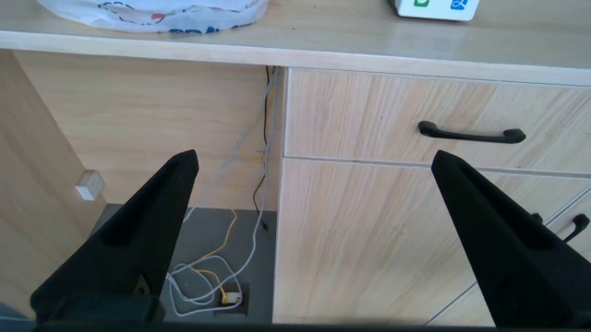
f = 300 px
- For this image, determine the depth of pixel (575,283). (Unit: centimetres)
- approx. 6.9 centimetres
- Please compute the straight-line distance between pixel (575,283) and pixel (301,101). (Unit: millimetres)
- approx. 295 millimetres
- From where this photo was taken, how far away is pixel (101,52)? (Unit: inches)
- approx. 12.4 inches
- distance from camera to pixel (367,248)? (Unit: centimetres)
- approx. 55.8 centimetres
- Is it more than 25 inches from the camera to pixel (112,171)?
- yes
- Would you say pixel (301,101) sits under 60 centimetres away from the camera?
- yes
